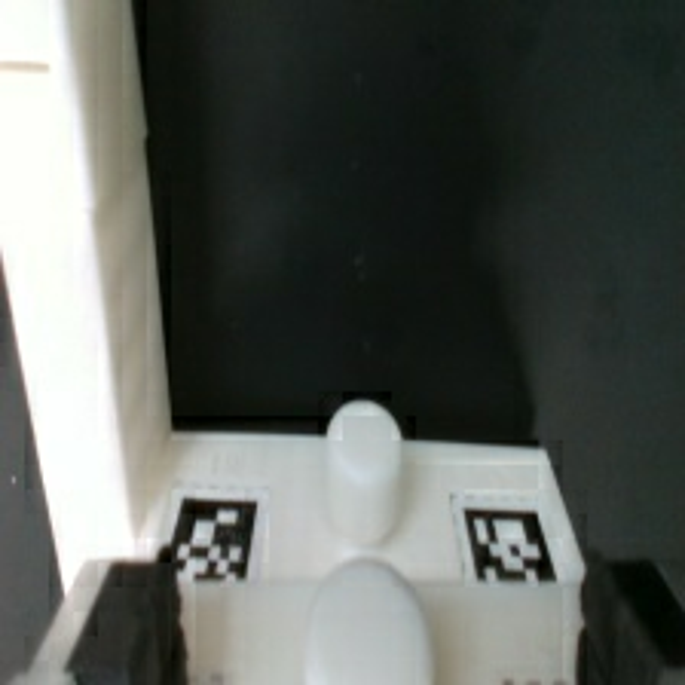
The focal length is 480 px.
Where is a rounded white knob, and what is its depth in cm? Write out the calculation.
Position in the image: (365, 444)
Endpoints: (328, 472), (399, 472)
Size in the image = 399 - 328 = 71 px
Real size ≈ 1.7 cm
Depth = focal length * real size / size in the image = 480 * 1.7 / 71 = 11.5 cm
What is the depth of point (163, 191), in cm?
12.9
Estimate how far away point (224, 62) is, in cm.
12.0
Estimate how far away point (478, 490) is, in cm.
13.7
